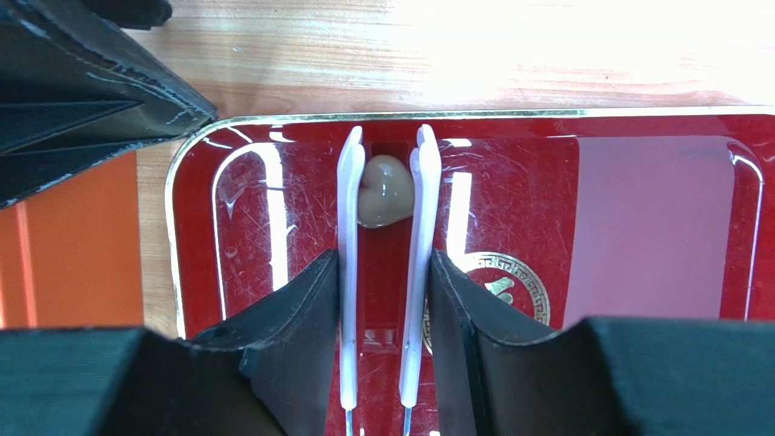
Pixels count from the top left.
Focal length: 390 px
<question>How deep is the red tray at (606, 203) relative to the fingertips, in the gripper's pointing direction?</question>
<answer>0.023m</answer>
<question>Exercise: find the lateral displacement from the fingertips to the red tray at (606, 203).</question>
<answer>0.092m to the right</answer>
